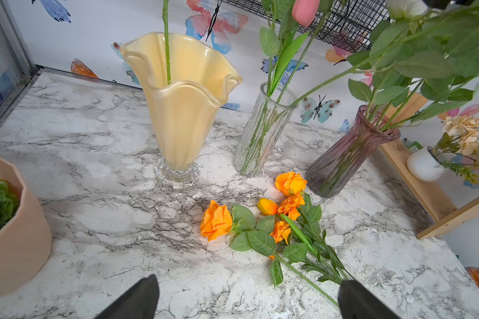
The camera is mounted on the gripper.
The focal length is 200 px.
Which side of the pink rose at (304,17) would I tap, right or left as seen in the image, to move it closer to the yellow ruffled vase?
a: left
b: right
b
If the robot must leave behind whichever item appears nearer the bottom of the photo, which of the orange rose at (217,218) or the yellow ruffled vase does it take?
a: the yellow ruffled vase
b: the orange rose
a
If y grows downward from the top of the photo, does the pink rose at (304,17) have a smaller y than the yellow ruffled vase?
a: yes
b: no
a
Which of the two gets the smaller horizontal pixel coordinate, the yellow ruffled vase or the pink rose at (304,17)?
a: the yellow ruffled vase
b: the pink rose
a
